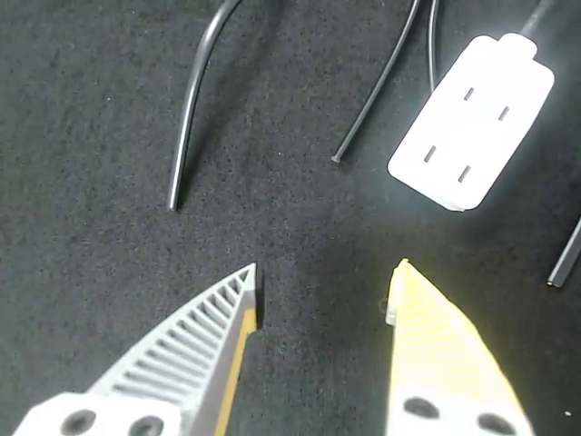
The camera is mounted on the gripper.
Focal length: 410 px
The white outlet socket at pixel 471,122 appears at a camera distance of 5 inches.
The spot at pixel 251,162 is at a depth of 6 inches.
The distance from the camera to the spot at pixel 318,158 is 6 inches.
